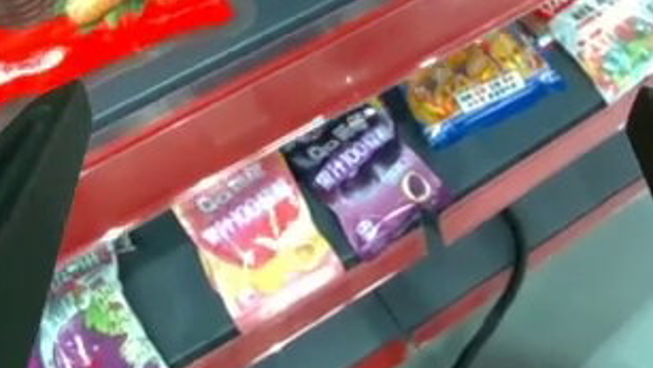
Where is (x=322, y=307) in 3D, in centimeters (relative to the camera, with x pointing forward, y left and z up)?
(68.3, 0.5, -11.8)

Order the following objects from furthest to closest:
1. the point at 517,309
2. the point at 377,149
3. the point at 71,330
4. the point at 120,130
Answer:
1. the point at 517,309
2. the point at 377,149
3. the point at 71,330
4. the point at 120,130

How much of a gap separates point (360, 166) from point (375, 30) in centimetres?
40.4

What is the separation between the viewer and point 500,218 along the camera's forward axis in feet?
3.69

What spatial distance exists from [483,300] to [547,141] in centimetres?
43.9

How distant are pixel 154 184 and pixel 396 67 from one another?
0.385ft

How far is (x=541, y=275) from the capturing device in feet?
3.96

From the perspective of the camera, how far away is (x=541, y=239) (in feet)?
3.66

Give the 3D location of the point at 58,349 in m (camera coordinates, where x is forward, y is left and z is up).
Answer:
(0.614, 0.234, -0.144)

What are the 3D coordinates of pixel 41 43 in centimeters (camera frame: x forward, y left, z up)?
(24.9, 10.4, 5.1)

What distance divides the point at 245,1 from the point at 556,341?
1.03 metres

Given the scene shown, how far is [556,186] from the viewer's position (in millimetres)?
1149

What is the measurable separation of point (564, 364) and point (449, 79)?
654mm

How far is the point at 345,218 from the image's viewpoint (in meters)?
0.68

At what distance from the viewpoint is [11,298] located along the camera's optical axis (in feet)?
0.30

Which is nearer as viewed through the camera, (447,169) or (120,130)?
(120,130)

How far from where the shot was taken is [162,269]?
0.67m

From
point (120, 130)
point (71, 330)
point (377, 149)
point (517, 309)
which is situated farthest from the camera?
point (517, 309)

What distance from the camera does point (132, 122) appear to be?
0.26 meters

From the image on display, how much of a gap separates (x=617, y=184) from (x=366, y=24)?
99.1 cm

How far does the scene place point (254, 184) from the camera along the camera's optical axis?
66.4 cm

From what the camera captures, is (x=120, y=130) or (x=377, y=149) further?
(x=377, y=149)

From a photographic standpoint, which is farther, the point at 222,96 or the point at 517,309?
the point at 517,309
